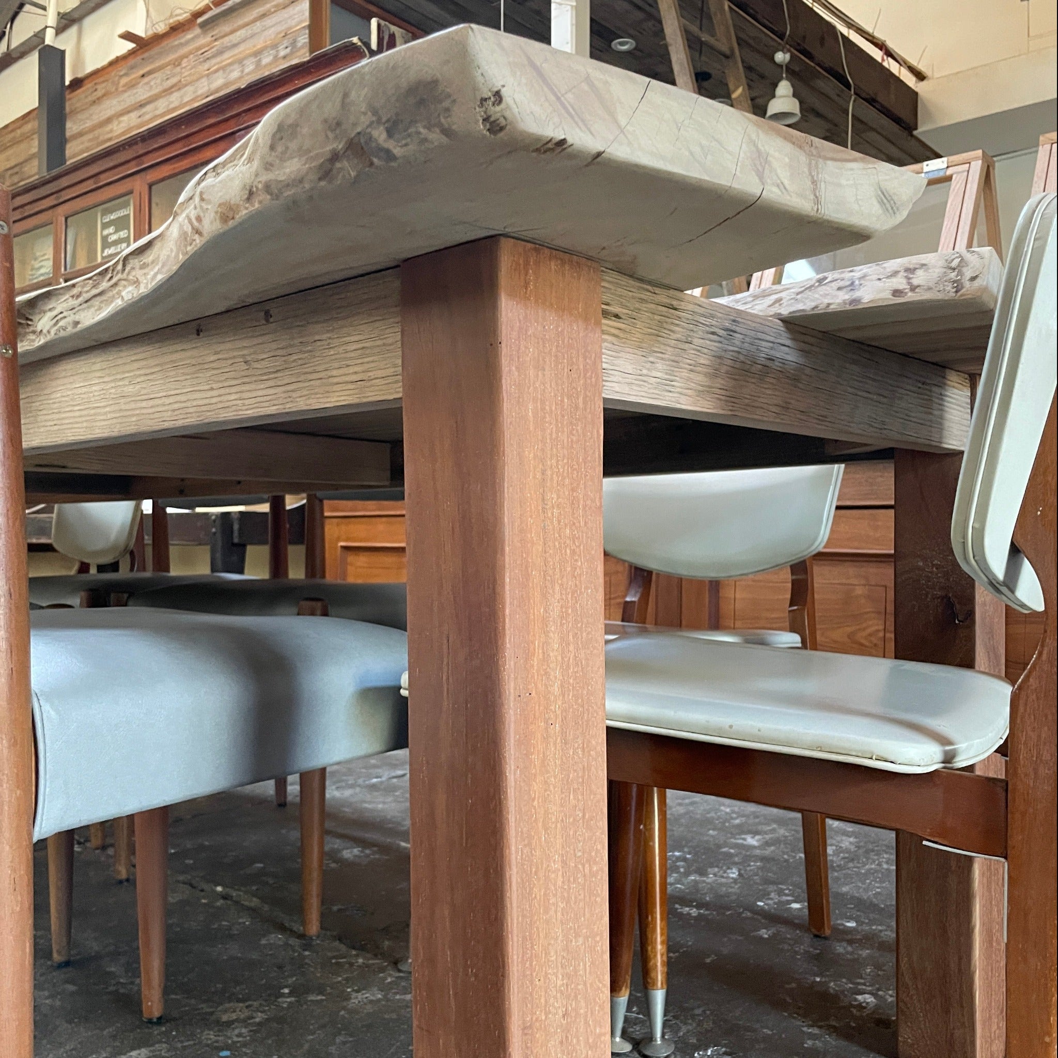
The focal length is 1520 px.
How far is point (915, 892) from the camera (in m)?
1.389
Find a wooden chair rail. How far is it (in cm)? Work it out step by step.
Position in the image: (822, 788)
Edges: (606, 747), (1003, 820)
Apparent size = sqrt((1003 - 606)^2 + (820 - 747)^2) = 404 px
Real size ≈ 27.7 cm
Distance from the camera = focal length * real size / apparent size = 1520 * 27.7 / 404 = 104.2 cm
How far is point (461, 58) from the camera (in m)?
0.820
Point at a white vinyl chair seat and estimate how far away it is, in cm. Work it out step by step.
Position in the image: (806, 701)
Edges: (606, 679), (1006, 724)
Apparent size = sqrt((1006 - 606)^2 + (724 - 679)^2) = 403 px
Real size ≈ 29.4 cm
Distance from the camera = focal length * real size / apparent size = 1520 * 29.4 / 403 = 110.9 cm
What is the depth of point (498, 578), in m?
0.928
